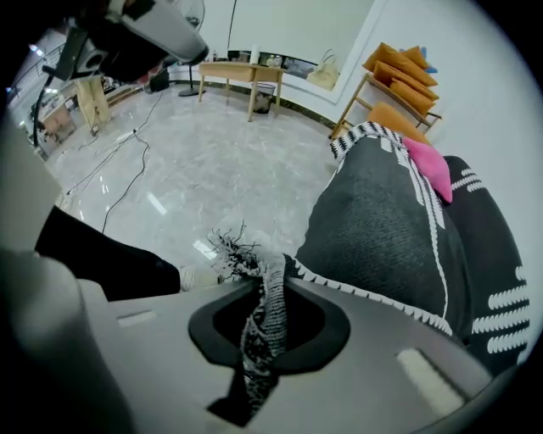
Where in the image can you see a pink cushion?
(428, 165)

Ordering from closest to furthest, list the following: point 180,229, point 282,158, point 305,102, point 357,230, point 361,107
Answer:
1. point 357,230
2. point 180,229
3. point 282,158
4. point 361,107
5. point 305,102

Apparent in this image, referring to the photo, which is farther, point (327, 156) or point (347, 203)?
point (327, 156)

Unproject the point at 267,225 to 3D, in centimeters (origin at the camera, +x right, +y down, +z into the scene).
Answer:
(-2.9, 5.2, 52.2)

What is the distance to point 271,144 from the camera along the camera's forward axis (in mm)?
824

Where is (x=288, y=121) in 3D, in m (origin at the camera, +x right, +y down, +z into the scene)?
(0.138, -0.891, 1.099)

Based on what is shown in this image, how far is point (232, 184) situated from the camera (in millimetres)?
588

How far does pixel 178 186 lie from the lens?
20.32 inches

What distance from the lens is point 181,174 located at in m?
0.55

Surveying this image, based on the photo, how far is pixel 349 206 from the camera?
224mm

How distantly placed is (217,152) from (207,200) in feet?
1.15

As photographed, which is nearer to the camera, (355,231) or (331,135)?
(355,231)

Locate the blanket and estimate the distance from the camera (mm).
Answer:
(389, 221), 159 mm

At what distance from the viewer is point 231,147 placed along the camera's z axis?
731 millimetres

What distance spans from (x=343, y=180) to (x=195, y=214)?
55.0 centimetres

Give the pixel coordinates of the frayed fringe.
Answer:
(231, 248)

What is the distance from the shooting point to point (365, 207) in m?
0.20

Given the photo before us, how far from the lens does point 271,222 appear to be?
0.53 m

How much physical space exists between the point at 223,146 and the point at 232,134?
0.549 feet

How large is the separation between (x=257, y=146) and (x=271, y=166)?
0.687 ft
